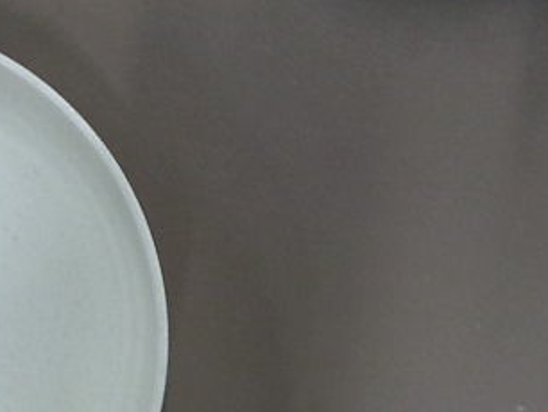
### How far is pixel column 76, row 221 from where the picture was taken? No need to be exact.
28 cm

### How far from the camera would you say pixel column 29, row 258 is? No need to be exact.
28 cm

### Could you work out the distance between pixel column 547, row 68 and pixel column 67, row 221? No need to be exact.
17 cm

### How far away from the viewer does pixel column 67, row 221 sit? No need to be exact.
28 cm

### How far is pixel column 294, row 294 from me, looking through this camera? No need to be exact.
29 cm

